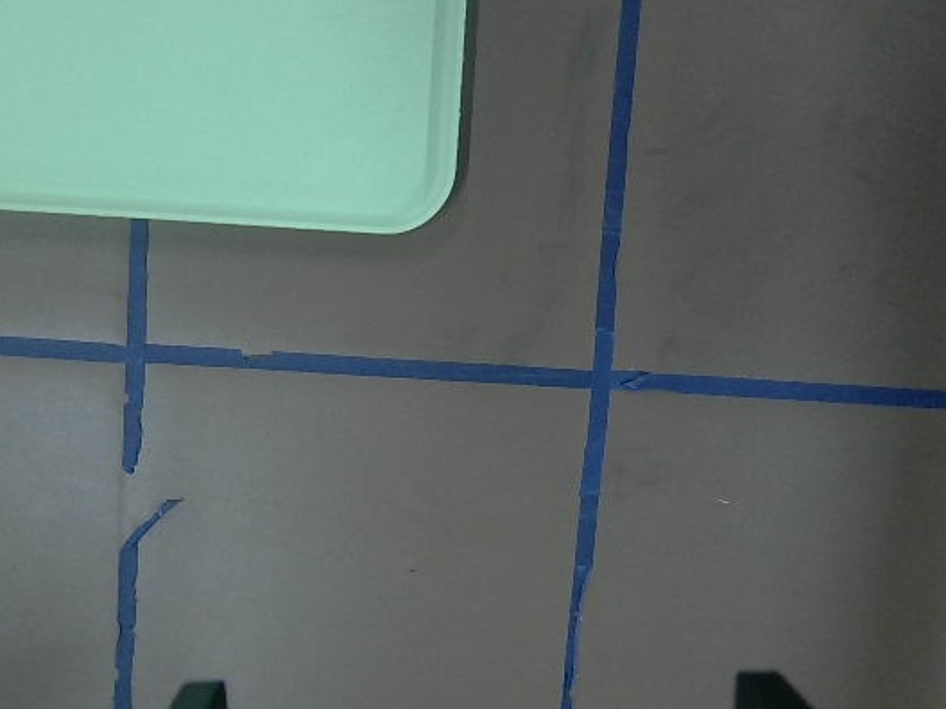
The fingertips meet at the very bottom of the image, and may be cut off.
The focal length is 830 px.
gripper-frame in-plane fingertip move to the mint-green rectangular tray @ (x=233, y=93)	left: 104 mm, up: 181 mm
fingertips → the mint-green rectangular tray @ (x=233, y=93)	342 mm
